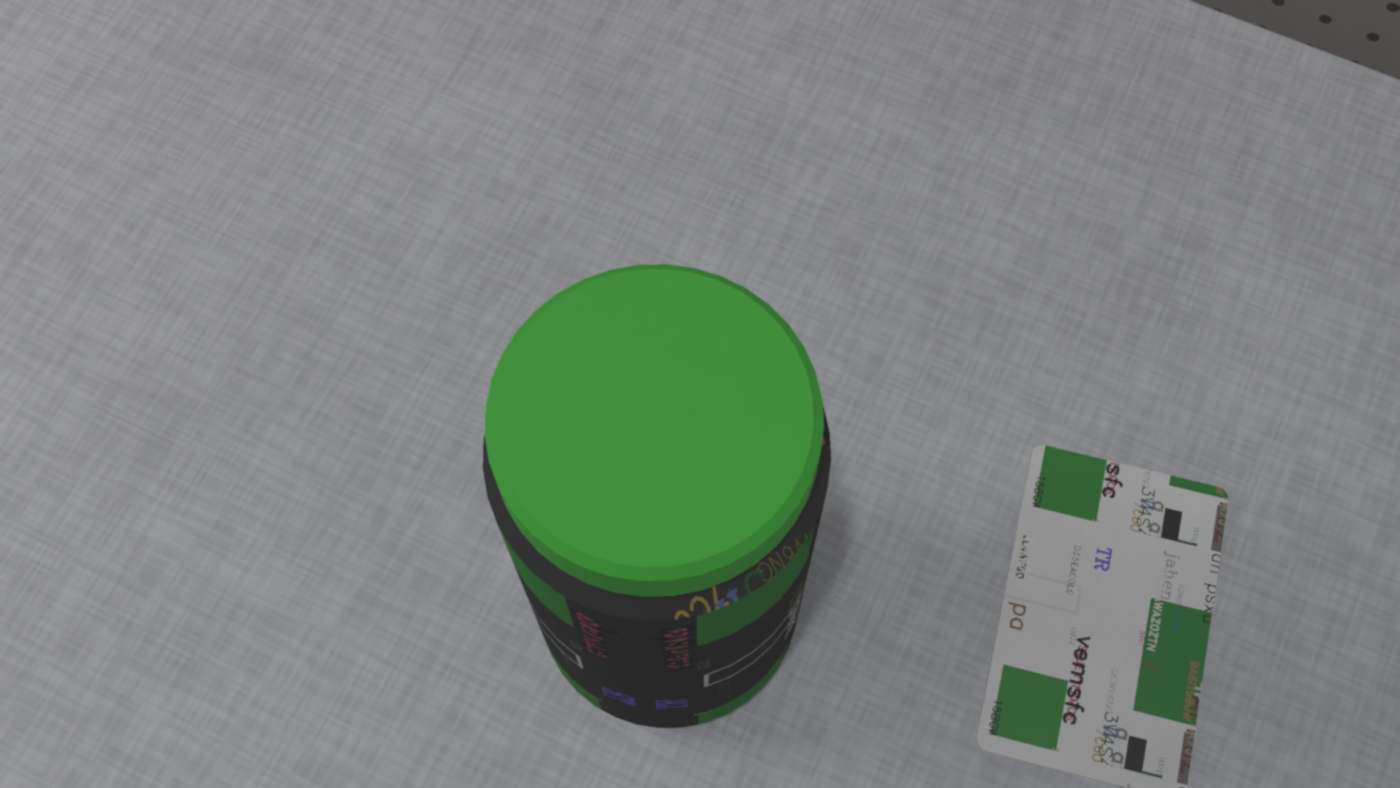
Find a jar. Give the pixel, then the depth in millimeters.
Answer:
(659, 487), 283 millimeters

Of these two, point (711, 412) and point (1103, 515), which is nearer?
point (711, 412)

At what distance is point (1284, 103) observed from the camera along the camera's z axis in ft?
1.56

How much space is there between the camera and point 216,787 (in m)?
0.40

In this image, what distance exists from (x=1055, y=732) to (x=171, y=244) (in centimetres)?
28.3

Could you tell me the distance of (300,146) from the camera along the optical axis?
47.2cm

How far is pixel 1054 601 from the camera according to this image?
41.9 cm

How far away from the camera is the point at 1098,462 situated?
1.422 feet

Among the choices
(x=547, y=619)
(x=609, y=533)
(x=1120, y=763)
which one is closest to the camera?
(x=609, y=533)

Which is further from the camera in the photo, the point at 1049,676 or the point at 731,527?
the point at 1049,676

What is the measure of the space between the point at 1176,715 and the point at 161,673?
0.866 feet

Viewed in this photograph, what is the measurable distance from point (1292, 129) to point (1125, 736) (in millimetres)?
193

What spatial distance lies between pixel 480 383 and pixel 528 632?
0.07 m

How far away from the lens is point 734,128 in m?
0.47

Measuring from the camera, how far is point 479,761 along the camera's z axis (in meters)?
0.41

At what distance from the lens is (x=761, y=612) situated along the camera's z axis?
1.043 ft

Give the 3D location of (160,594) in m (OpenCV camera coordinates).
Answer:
(-0.144, 0.053, 0.421)

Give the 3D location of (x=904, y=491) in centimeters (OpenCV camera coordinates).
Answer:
(5.6, 2.7, 43.1)
